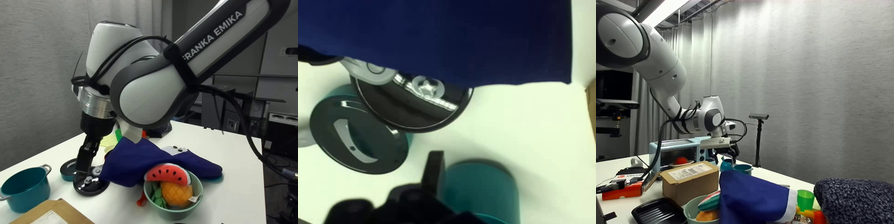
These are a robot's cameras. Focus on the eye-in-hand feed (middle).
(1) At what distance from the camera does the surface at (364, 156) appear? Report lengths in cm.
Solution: 38.8 centimeters
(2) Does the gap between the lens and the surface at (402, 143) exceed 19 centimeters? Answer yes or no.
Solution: yes
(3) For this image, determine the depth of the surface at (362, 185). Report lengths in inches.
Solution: 19.2 inches
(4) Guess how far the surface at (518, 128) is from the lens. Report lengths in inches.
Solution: 14.3 inches
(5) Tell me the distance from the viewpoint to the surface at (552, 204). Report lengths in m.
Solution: 0.428 meters
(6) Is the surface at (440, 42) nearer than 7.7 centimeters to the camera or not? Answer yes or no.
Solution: no
